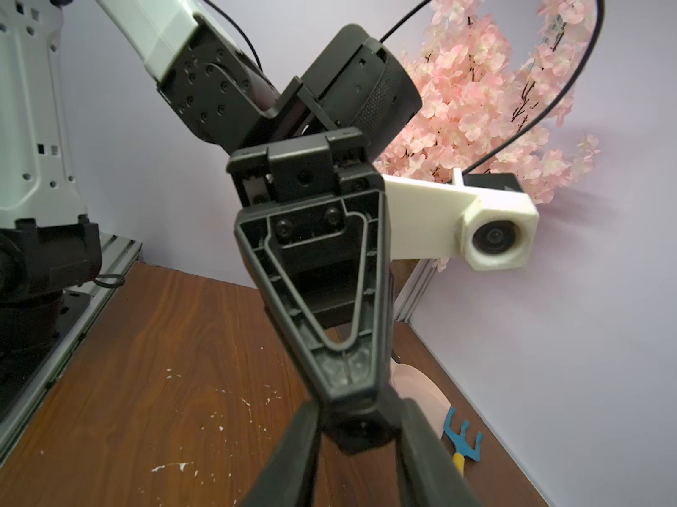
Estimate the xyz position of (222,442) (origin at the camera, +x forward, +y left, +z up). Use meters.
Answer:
(0.349, 0.141, -0.216)

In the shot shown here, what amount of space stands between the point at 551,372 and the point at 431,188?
59.7cm

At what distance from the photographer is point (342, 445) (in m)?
0.09

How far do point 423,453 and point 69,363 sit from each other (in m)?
0.47

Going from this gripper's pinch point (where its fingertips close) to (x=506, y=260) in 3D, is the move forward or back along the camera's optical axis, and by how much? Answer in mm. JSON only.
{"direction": "forward", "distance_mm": 61}

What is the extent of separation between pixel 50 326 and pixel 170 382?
15.1 cm

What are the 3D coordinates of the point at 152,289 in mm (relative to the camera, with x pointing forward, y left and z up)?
(564, 361, -66)

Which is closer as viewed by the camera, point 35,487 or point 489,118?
point 35,487

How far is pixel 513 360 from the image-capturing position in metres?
0.61

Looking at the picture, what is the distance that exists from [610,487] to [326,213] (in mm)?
650

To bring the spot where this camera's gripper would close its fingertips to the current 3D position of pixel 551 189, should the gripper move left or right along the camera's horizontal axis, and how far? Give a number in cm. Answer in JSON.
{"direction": "right", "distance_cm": 34.5}

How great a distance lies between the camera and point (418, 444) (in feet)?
0.23

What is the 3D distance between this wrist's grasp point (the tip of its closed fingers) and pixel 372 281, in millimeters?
45

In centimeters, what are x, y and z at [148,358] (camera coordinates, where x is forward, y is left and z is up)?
(41.7, 27.3, -14.2)

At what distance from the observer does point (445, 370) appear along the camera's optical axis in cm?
75.6

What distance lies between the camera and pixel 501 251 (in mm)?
157

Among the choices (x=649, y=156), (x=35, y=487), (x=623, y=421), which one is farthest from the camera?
(x=649, y=156)

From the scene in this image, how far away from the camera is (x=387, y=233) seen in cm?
12.5

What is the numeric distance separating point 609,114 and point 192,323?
89.0cm

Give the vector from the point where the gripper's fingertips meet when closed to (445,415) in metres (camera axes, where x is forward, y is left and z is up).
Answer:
(0.457, -0.204, -0.246)

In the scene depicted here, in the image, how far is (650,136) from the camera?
0.49 meters

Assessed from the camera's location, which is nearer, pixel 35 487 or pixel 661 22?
pixel 35 487

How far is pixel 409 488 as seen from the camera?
0.251 ft

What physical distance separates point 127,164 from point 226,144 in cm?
51.5

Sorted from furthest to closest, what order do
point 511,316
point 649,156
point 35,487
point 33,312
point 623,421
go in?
point 511,316
point 649,156
point 623,421
point 33,312
point 35,487

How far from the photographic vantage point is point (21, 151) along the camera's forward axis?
0.896 ft

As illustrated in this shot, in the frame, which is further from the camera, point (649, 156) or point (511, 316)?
point (511, 316)
